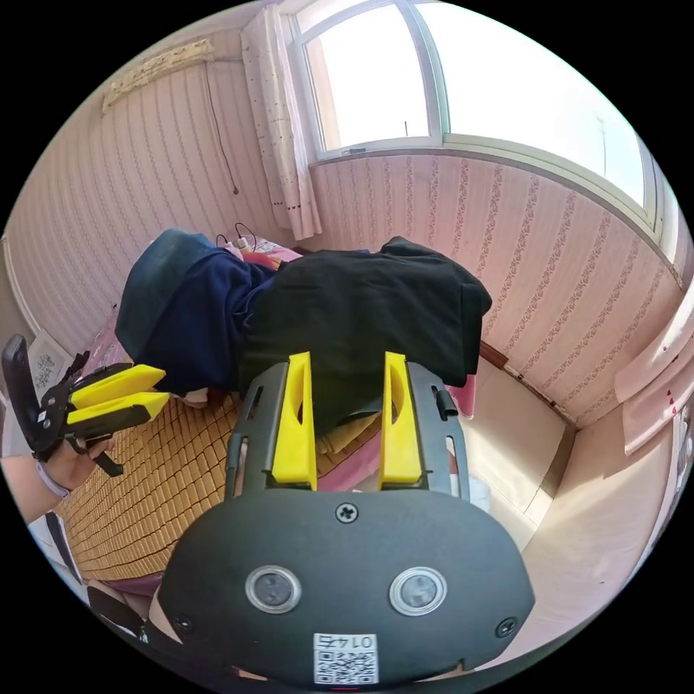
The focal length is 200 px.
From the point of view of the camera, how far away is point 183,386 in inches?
10.48
